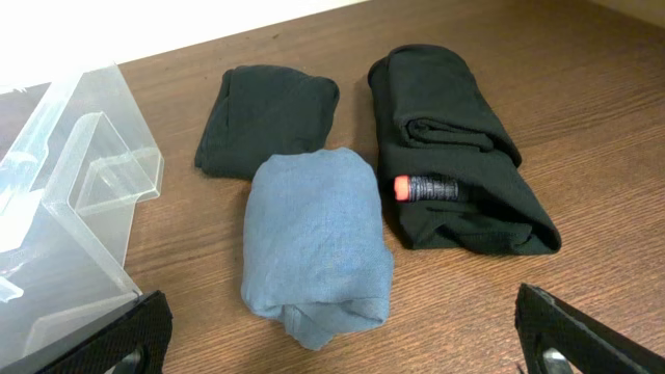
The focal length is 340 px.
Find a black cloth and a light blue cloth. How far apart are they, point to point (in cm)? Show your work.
Black cloth: pixel (442, 135), depth ≈ 25.8 cm
Light blue cloth: pixel (317, 275), depth ≈ 18.2 cm
Gap in the image plane ≈ 12.7 cm
Depth gap = 25.8 - 18.2 = 7.6 cm
Straight-line distance = √(gap in the image plane² + depth gap²) = √(12.7² + 7.6²) = 14.8 cm
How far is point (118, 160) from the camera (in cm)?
24.2
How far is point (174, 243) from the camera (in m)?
0.279
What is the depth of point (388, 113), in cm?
29.0
